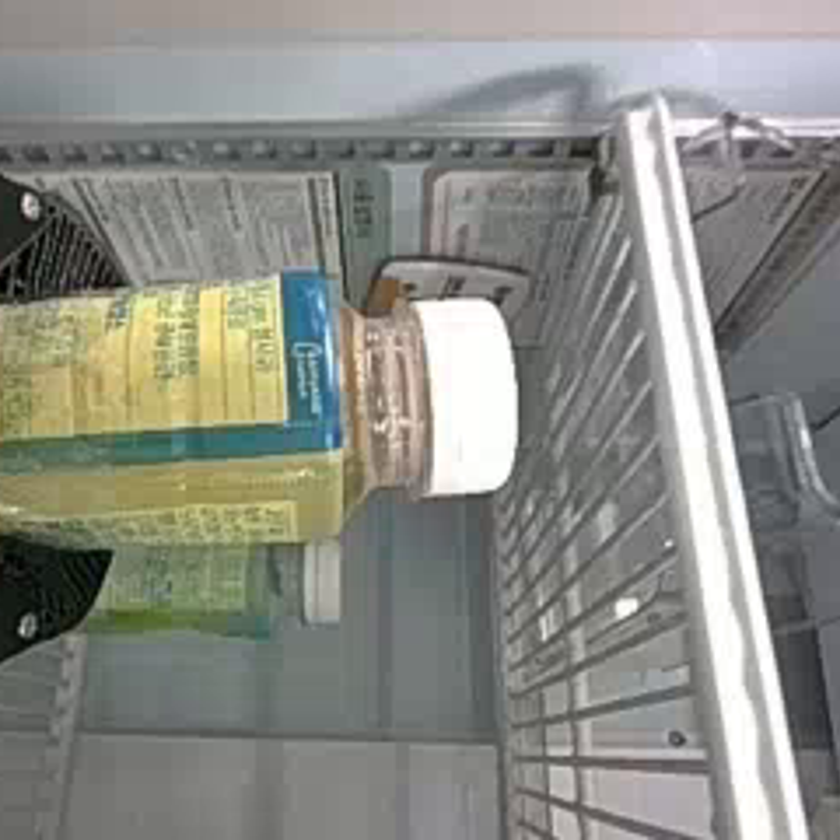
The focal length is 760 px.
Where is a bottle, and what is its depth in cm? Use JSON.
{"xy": [166, 414], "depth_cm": 13.2}
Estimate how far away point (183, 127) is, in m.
0.267
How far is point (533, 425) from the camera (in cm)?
41.5
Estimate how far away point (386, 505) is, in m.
0.537
